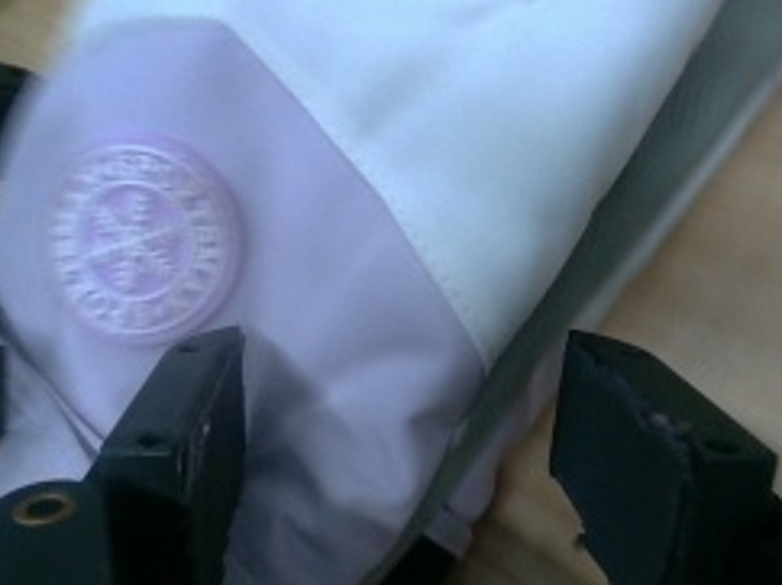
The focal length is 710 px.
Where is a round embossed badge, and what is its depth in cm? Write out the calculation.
Location: (143, 218)
Endpoints: (145, 140), (145, 340)
Size in pixels = 340 - 140 = 200 px
Actual size: about 2.9 cm
Depth = focal length * actual size / size in pixels = 710 * 2.9 / 200 = 10.3 cm
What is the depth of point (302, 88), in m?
0.114
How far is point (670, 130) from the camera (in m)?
0.144
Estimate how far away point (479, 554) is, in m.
0.126
